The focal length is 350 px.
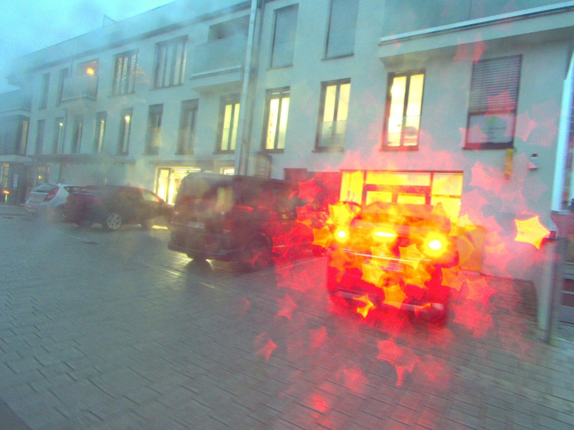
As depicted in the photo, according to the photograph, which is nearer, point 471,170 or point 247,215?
point 247,215

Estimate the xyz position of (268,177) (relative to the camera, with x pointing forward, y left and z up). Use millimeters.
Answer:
(13522, 705, 1351)

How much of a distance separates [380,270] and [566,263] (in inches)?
102

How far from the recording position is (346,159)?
11990mm

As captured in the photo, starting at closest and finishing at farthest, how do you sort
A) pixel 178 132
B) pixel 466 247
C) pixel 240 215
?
pixel 240 215
pixel 466 247
pixel 178 132

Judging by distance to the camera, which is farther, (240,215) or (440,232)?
(240,215)

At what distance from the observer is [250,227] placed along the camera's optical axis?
719 centimetres

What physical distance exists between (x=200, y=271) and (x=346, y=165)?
6.63m

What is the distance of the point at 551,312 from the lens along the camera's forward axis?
536cm

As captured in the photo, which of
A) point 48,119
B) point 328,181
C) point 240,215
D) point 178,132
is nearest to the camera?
point 240,215

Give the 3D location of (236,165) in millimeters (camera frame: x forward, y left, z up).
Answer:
(14075, 1969, 1879)

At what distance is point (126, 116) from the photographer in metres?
19.7

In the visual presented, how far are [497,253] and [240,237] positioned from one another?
6978 mm

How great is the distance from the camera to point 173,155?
672 inches

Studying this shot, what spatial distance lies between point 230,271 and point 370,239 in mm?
3634

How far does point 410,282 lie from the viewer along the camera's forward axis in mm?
4710

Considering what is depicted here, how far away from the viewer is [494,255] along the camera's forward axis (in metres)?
9.31

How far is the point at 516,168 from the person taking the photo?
30.1 feet

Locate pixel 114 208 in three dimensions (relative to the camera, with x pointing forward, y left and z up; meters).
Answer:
(12.17, 5.79, 0.22)

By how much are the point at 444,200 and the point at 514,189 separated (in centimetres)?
185

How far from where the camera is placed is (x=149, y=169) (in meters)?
18.0

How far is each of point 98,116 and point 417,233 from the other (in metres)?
21.7

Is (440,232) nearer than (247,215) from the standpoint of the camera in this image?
Yes
